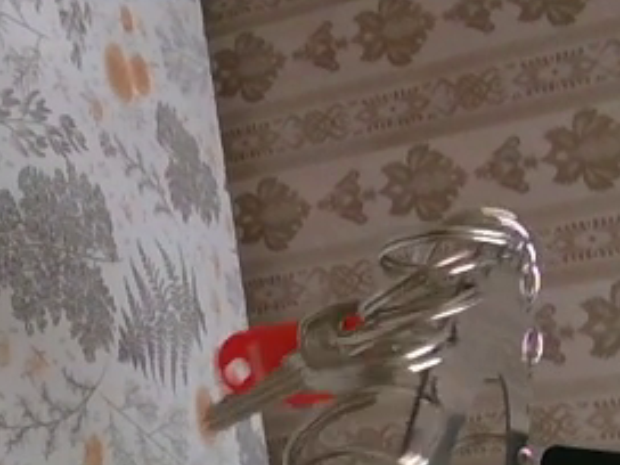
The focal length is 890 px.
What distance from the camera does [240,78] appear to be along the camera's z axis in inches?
33.07

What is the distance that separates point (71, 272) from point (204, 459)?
19.8cm

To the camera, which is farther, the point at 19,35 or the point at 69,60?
the point at 69,60

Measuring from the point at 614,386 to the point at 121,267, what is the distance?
423 millimetres

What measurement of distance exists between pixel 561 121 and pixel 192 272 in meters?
0.340

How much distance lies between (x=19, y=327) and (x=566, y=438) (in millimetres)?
497

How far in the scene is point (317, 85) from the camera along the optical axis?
822 mm

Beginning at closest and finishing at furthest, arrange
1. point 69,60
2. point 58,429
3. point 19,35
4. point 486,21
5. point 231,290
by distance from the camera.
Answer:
point 58,429, point 19,35, point 69,60, point 231,290, point 486,21

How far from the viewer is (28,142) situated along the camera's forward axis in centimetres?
43.0

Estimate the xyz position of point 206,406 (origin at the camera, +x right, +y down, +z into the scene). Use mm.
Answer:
(-73, 121, 614)

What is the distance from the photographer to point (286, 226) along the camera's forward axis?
812mm

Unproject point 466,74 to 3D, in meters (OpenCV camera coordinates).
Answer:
(0.131, -0.136, 0.793)

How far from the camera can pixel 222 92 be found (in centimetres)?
84.2

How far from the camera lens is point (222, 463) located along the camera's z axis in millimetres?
624

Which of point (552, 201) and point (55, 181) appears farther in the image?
point (552, 201)

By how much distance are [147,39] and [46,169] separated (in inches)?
8.73

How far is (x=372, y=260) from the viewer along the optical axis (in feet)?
2.597

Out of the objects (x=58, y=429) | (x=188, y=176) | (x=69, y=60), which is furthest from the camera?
(x=188, y=176)

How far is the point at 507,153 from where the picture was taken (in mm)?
778

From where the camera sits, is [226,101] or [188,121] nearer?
[188,121]

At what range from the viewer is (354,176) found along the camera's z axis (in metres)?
0.805

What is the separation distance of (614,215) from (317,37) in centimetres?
29.5

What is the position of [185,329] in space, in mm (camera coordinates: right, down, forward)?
(-85, 66, 601)
